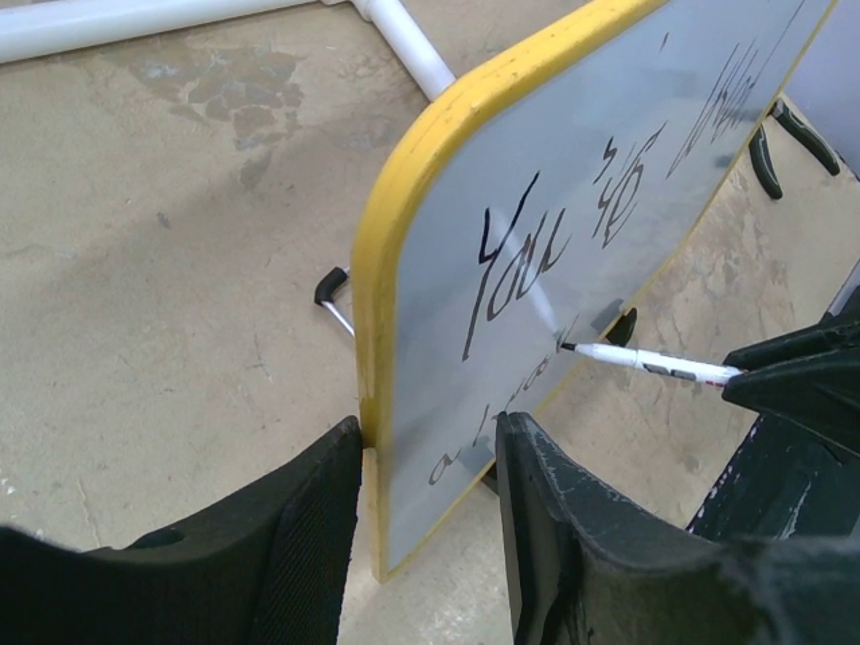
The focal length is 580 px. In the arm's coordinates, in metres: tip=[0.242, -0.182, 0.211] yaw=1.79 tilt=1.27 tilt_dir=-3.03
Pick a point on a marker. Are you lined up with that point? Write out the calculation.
Marker: pixel (704, 372)
Going straight down, the gripper lands at: (421, 435)
Offset right in the image ≈ 0.146 m
Offset up in the image ≈ 0.050 m
Image right, in the arm's axes = (cos(yaw), sin(yaw)) = (cos(1.79), sin(1.79)) = (-0.217, 0.976)
Image up, in the arm's axes = (-sin(yaw), cos(yaw)) = (-0.976, -0.217)
Move = offset right · image right + offset up · image up = 0.146 · (-0.217, 0.976) + 0.050 · (-0.976, -0.217) = (-0.080, 0.132) m
New position = tip + move = (0.242, -0.182) + (-0.080, 0.132) = (0.162, -0.050) m
Length of the move = √((-0.080)² + 0.132²) = 0.154 m
Lined up (within 0.02 m)? 0.154 ≥ 0.02, so no
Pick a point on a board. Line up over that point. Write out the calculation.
Board: pixel (558, 167)
Going straight down, the gripper lands at: (421, 435)
Offset right in the image ≈ 0.009 m
Offset up in the image ≈ 0.043 m
Image right, in the arm's axes = (cos(yaw), sin(yaw)) = (cos(1.79), sin(1.79)) = (-0.217, 0.976)
Image up, in the arm's axes = (-sin(yaw), cos(yaw)) = (-0.976, -0.217)
Move = offset right · image right + offset up · image up = 0.009 · (-0.217, 0.976) + 0.043 · (-0.976, -0.217) = (-0.044, -0.001) m
New position = tip + move = (0.242, -0.182) + (-0.044, -0.001) = (0.198, -0.183) m
Length of the move = √((-0.044)² + (-0.001)²) = 0.044 m
Already lined up (within 0.02 m)? 0.044 ≥ 0.02, so no
